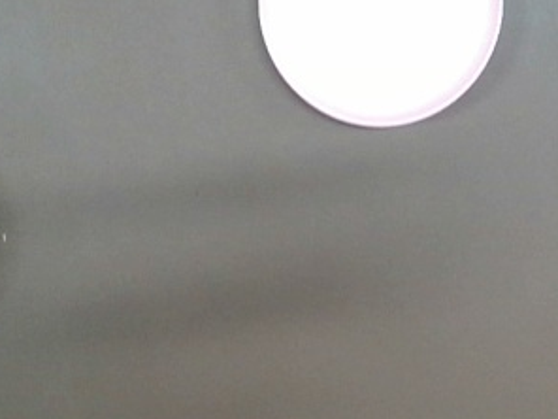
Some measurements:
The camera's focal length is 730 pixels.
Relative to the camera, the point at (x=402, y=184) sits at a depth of 62.8 cm.
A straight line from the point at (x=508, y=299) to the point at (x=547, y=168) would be 12.2 cm long.
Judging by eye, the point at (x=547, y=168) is 60.6 cm from the camera.
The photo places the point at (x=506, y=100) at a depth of 59.9 cm.
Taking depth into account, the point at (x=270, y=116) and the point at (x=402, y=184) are 12.8 cm apart.
